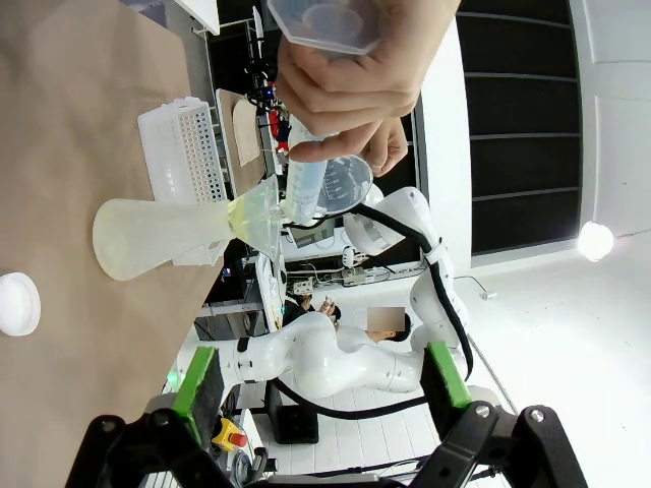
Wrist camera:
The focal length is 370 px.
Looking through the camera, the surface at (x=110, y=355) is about 37.2 centimetres away.
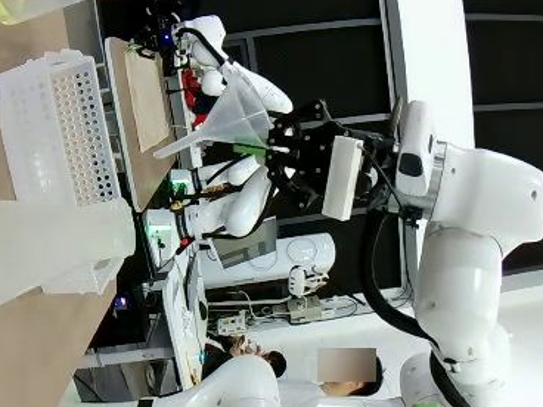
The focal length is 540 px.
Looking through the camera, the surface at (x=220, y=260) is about 334.6 centimetres away.
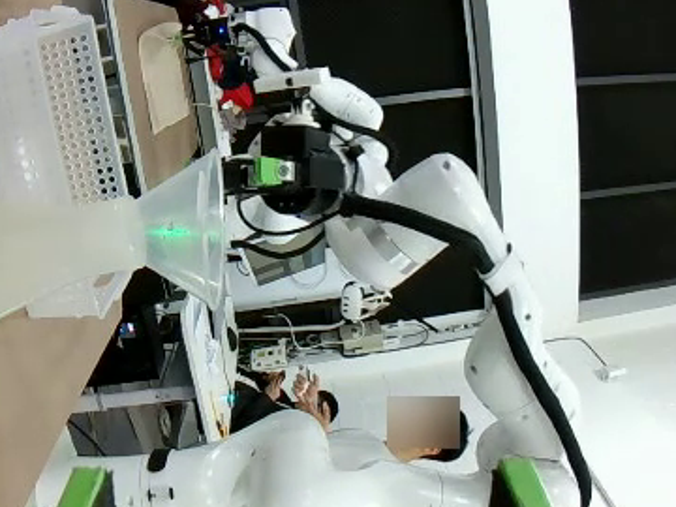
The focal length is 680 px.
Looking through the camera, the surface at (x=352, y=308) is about 339.8 centimetres away.
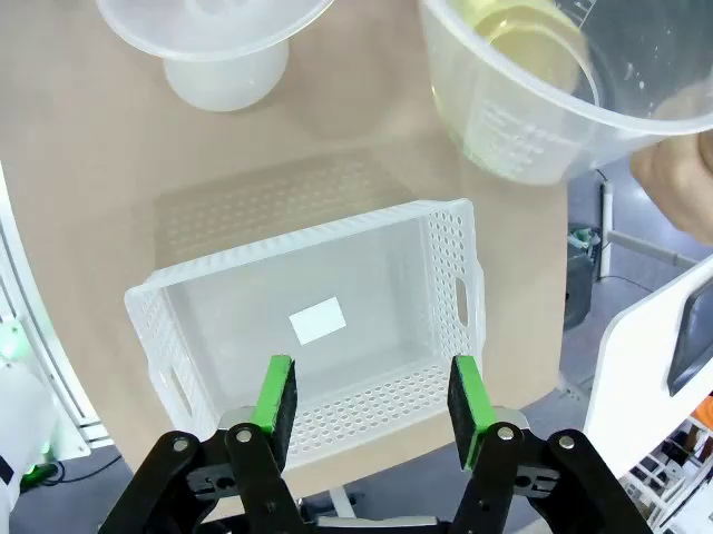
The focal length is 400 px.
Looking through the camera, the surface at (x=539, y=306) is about 49.7 centimetres away.
